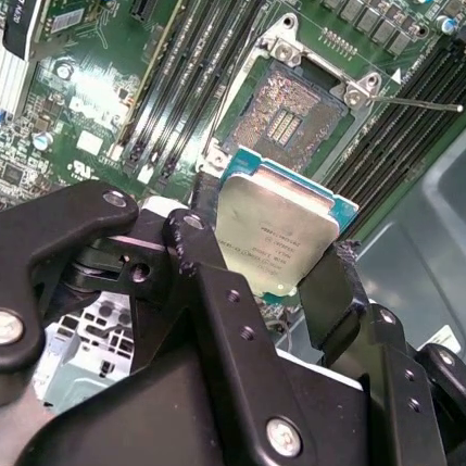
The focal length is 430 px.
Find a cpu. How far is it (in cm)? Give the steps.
Pixel: (275, 227)
Endpoints: (217, 202), (319, 256)
Size in the image = √((319 − 217)² + (256 − 202)²) = 115 px
True size ≈ 4.0 cm
Depth = focal length × true size ÷ size in the image = 430 × 4.0 ÷ 115 = 15.0 cm
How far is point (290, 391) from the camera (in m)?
0.07
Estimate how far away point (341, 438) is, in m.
0.08
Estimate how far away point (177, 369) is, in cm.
7.4
